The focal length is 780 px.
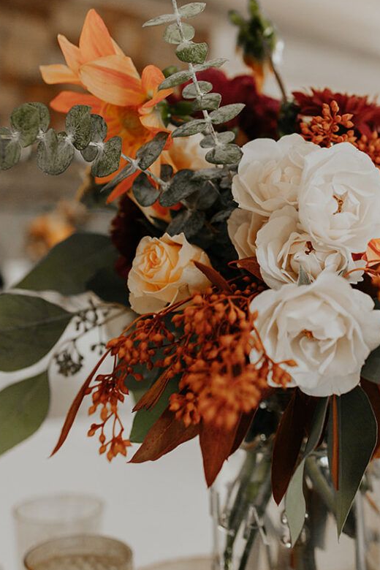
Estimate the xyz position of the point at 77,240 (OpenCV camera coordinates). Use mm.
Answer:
(-100, -41, 705)

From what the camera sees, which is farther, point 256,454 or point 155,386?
point 256,454

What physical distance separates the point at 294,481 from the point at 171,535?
0.55 meters

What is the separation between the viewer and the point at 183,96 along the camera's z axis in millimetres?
482

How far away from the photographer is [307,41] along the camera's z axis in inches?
158

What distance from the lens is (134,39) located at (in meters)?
3.39

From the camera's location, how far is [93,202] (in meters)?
0.72

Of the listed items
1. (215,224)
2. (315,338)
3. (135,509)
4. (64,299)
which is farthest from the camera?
(135,509)

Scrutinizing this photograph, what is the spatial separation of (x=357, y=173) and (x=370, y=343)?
0.10m

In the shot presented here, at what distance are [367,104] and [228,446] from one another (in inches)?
10.5

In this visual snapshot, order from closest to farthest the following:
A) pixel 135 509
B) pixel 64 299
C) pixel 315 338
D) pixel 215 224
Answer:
pixel 315 338 → pixel 215 224 → pixel 64 299 → pixel 135 509

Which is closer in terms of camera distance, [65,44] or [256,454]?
[65,44]

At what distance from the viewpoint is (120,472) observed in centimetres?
130

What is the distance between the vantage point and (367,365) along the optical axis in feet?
1.58

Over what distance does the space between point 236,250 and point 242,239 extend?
0.02 metres

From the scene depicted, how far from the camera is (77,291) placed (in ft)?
2.27

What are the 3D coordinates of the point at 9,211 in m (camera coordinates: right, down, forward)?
(-0.73, -0.30, 3.23)

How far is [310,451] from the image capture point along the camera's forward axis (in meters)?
0.50

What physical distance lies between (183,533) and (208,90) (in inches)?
28.6

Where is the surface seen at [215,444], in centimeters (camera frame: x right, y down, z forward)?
(2, 9, 47)

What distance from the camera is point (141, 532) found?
1.08 metres

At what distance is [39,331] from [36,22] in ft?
9.30

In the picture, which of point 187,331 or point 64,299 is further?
point 64,299
